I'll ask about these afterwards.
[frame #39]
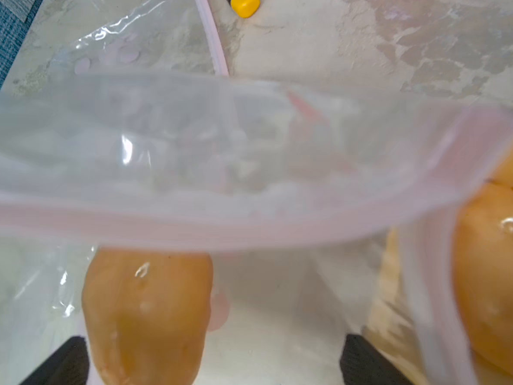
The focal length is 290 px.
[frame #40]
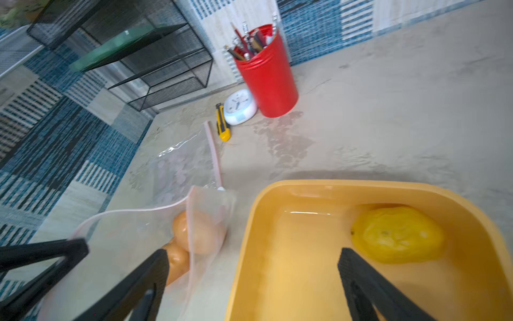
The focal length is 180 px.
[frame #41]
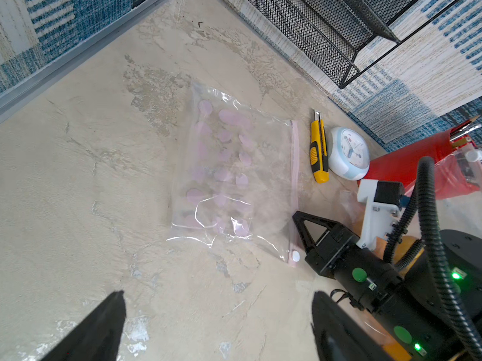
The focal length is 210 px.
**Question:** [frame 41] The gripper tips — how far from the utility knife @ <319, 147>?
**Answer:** ~41.0 cm

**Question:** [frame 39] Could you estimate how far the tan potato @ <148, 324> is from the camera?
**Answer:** ~11.9 cm

